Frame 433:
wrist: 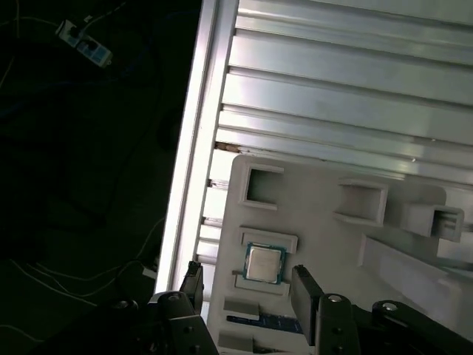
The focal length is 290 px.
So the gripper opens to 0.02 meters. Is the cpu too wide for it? yes
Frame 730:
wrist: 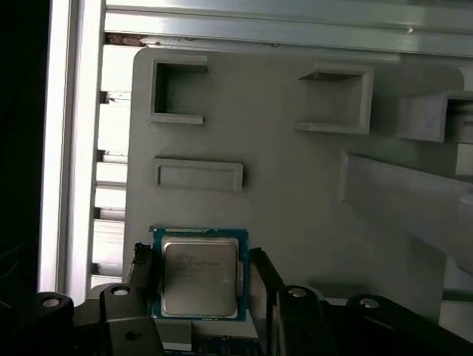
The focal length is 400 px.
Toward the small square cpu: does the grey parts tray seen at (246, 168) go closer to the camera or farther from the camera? closer
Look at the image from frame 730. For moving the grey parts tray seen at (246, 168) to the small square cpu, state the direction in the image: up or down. down
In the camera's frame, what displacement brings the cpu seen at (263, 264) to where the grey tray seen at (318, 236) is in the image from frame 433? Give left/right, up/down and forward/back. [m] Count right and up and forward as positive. (0.056, 0.024, 0.011)
